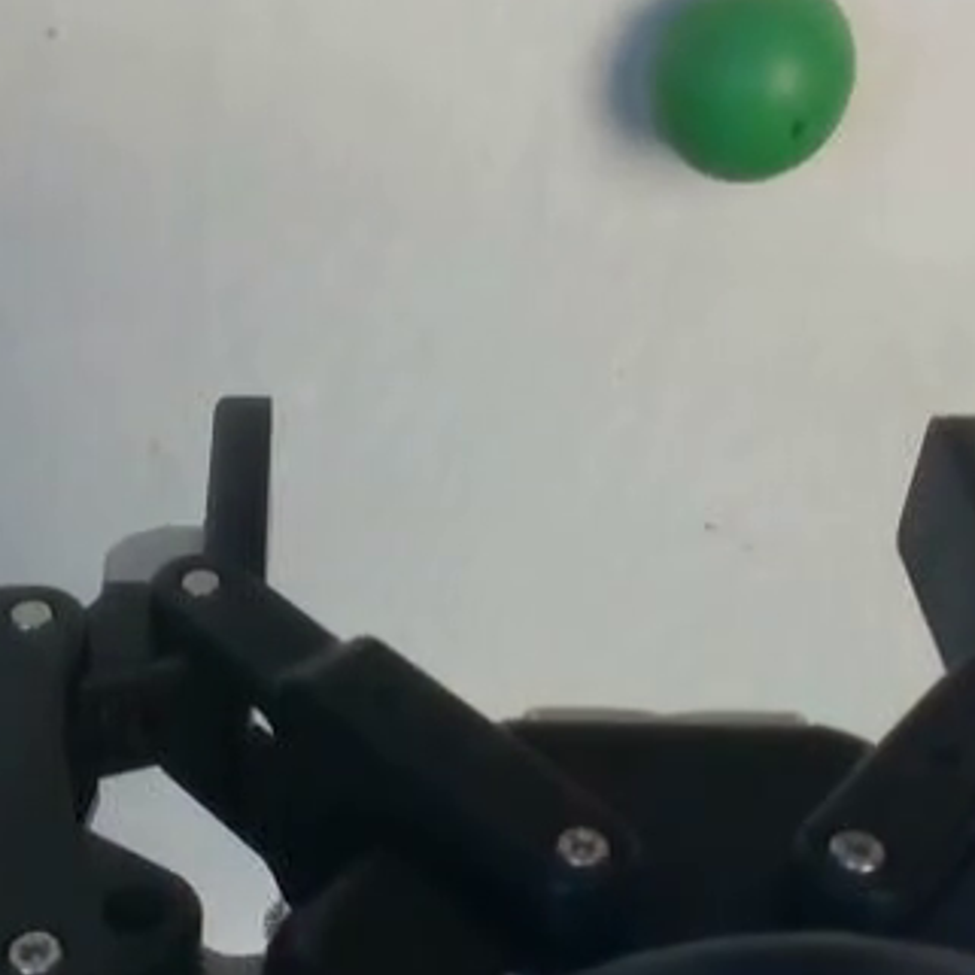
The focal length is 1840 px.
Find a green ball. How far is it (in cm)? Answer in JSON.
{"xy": [751, 74], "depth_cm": 38.4}
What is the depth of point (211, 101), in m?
0.415
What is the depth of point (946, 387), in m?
0.482
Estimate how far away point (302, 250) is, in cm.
44.0
